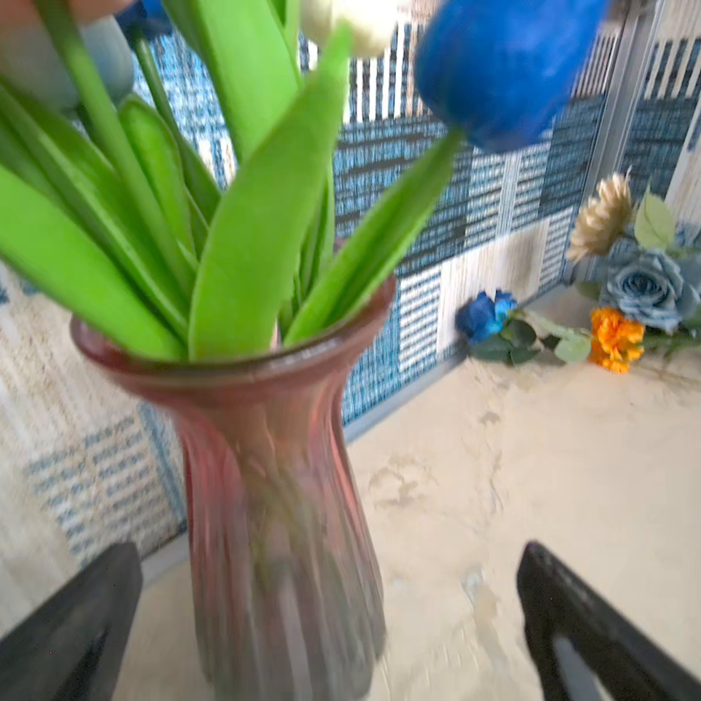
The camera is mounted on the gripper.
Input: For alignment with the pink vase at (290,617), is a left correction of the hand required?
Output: yes
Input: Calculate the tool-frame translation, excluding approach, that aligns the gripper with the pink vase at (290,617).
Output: 1.4 centimeters to the left / 8.8 centimeters down
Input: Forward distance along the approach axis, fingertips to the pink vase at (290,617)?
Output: 4.0 centimeters
